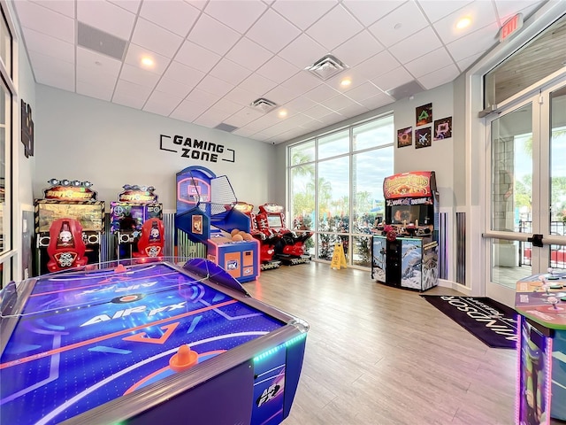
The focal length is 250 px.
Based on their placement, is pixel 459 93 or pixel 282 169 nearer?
pixel 459 93

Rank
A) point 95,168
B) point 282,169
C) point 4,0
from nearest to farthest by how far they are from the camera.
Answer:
point 4,0, point 95,168, point 282,169

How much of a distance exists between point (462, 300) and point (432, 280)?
0.69 m

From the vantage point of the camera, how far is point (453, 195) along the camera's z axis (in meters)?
4.27

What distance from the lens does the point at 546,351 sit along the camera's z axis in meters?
1.26

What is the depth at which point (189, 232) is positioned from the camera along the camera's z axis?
505 cm

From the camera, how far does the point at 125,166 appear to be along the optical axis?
207 inches

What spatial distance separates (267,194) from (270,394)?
7.05 m

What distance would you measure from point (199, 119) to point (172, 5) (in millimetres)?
3310

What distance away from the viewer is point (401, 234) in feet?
14.2

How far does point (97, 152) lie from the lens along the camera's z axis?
16.2 feet

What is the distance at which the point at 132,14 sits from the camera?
2805mm

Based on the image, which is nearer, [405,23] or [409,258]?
[405,23]

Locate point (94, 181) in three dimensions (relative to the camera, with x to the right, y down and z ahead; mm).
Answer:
(-3684, -595, 4902)

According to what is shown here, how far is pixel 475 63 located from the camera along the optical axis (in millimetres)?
3752

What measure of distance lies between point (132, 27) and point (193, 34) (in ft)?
2.27

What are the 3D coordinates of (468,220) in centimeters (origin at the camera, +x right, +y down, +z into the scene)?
(291, 12, 395)

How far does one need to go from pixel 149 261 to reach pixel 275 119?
4.56 metres

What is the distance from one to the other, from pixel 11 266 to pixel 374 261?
512 cm

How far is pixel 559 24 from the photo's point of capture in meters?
2.84

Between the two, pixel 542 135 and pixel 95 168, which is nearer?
pixel 542 135

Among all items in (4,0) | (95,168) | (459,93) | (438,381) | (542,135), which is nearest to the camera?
(438,381)

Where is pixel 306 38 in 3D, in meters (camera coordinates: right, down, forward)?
(0.30, -2.21, 3.19)
